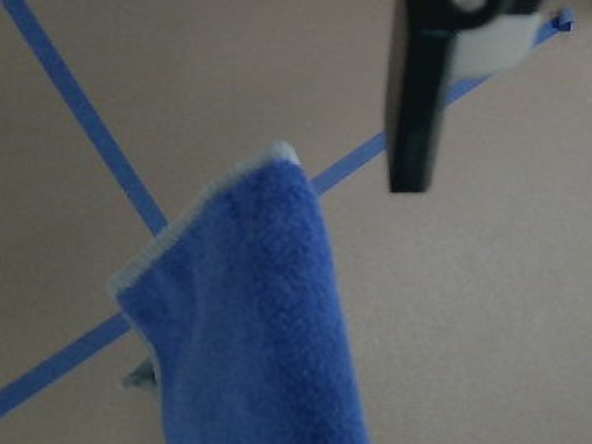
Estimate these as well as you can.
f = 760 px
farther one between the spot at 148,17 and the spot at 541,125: The spot at 541,125.
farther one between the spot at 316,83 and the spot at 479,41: The spot at 316,83.
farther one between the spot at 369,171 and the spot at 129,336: The spot at 369,171.
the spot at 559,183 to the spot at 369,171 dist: 0.145 m.
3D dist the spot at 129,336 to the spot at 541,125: 0.303 m.
